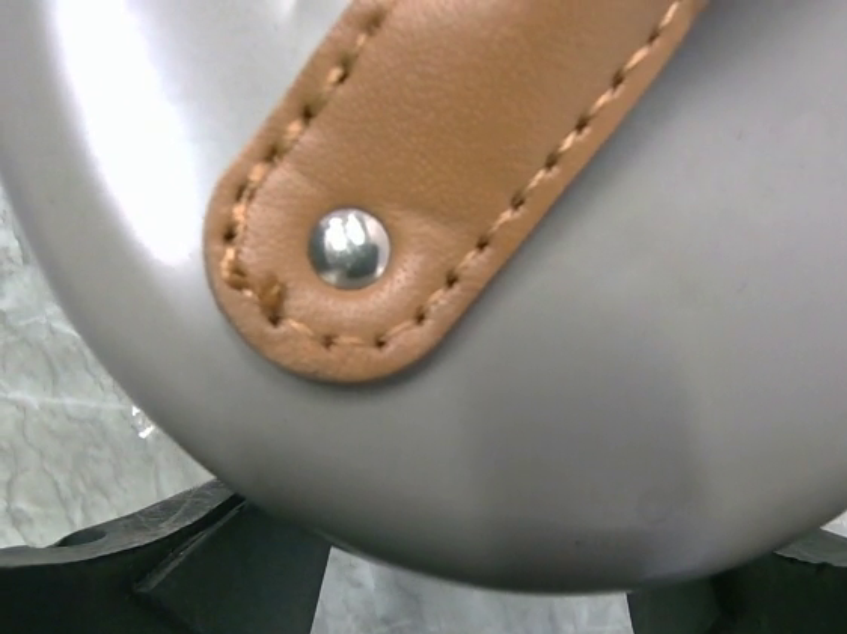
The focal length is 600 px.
Straight-line distance, gripper fingertips to the brown strap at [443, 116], in centimeters? A rough figure will do. Tell me briefly.
=> Distance from the fingertips to the brown strap: 11 centimetres.
